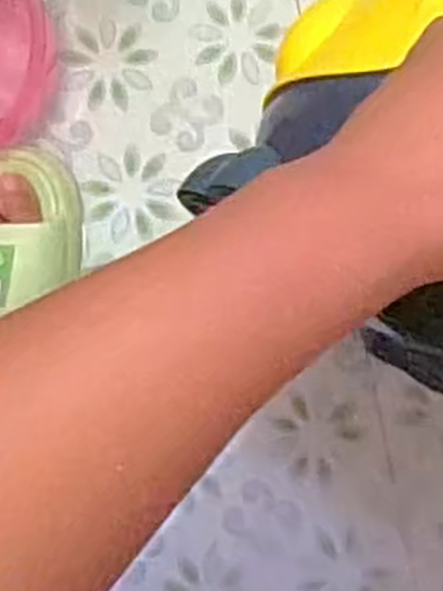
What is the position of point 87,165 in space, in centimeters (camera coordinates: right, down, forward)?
(-10.1, -9.9, 71.4)

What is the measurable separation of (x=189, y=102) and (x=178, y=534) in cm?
32.0

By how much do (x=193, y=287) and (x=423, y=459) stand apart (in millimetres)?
502

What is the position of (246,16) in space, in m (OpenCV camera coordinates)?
(0.018, -0.213, 0.698)

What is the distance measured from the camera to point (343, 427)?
708mm

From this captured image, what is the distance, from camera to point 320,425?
70.9 cm

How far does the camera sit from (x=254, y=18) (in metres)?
0.70

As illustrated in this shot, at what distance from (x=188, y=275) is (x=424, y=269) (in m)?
0.06

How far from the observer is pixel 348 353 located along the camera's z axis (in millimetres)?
705

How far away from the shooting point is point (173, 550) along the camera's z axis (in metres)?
0.72

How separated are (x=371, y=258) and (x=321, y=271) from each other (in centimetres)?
1.3

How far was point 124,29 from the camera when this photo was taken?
2.313ft

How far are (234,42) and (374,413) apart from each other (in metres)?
0.30

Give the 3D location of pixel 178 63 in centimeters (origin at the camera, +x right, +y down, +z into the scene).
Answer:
(-3.3, -17.7, 70.3)

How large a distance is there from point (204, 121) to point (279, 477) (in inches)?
10.68

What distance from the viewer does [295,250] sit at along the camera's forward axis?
24.1 cm

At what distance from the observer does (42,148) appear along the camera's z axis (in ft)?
2.31

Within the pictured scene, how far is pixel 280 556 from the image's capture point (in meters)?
0.72
